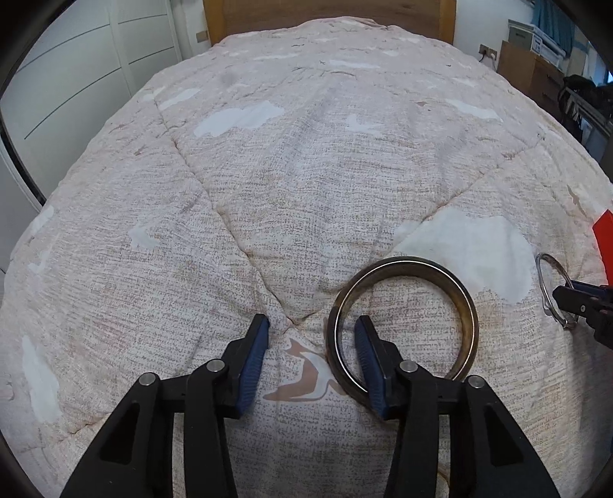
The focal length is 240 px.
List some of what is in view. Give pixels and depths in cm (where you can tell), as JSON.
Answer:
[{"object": "pink quilt", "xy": [306, 172], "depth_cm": 15.2}, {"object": "silver bangle", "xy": [543, 283]}, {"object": "dark brown bangle", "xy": [465, 302]}, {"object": "wardrobe", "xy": [77, 77]}]

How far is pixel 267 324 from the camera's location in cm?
9.8

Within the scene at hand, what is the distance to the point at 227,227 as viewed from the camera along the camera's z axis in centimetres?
13.0

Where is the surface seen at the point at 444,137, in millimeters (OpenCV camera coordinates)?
(136, -125, 187)

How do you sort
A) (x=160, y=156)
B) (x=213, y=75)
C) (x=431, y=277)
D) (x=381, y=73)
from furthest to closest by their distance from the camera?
(x=213, y=75), (x=381, y=73), (x=160, y=156), (x=431, y=277)

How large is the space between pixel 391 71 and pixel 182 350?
0.566 metres

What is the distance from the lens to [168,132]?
232 mm

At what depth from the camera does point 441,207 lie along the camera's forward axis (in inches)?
5.17

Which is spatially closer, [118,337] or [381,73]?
[118,337]

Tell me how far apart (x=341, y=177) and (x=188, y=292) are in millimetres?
116

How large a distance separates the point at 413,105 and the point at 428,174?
17.0 centimetres

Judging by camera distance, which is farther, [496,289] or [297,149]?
[297,149]

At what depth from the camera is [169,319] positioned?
9.8 centimetres

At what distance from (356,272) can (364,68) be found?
1.549 ft

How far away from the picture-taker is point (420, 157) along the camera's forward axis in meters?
0.161

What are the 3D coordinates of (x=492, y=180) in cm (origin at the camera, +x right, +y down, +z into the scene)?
(15.7, -7.0, 15.1)

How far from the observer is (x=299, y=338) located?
96 millimetres

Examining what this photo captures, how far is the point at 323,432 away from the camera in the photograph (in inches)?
2.92
